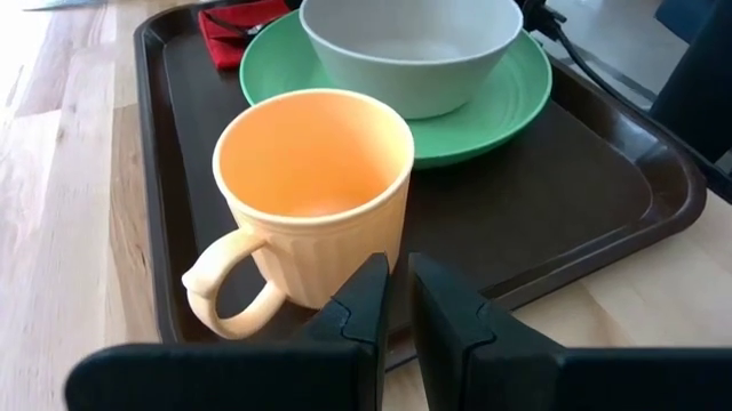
What's the as-the-crow-flies distance from the spot at pixel (557, 219) to the orange cup seen at (315, 195)? (in cm)
16.3 cm
Find the depth of the spot at pixel (533, 109). (in cm)
28.1 cm
How far off is the spot at pixel (296, 120) from whoever took this picture? (in cm)
19.2 cm
